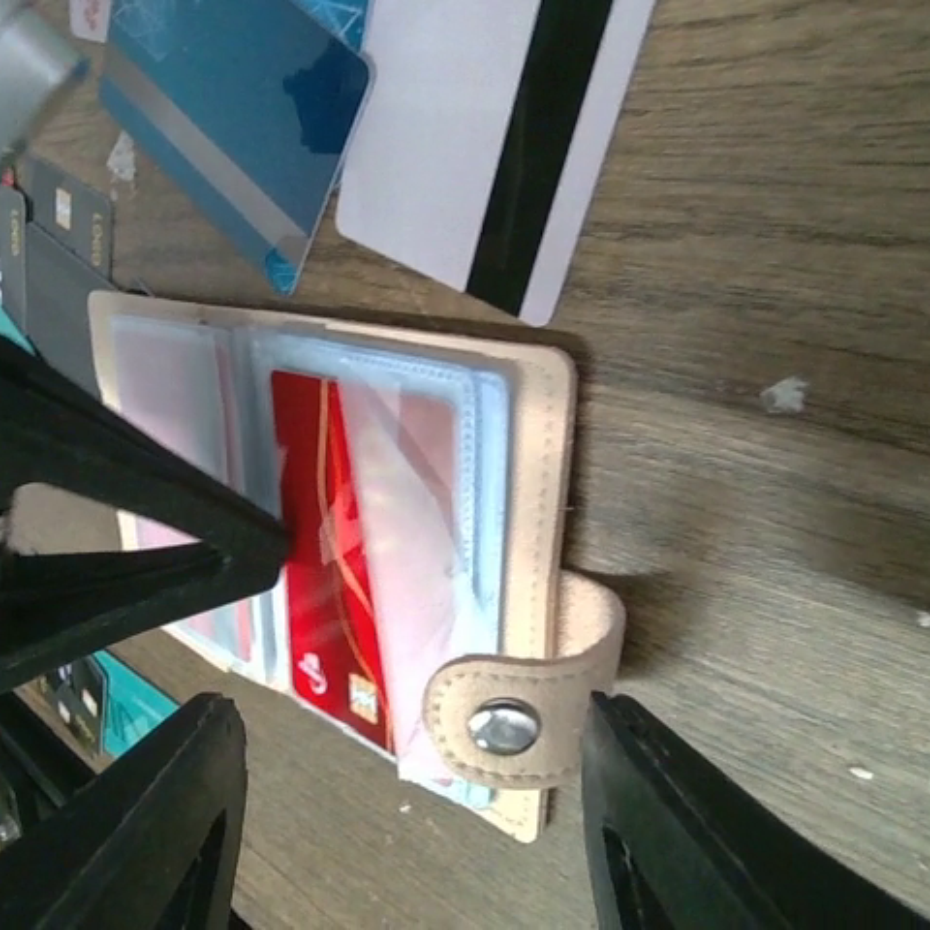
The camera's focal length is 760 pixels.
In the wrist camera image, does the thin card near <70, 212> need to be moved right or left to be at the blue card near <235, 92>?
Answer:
right
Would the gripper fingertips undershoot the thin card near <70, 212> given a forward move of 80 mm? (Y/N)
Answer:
Y
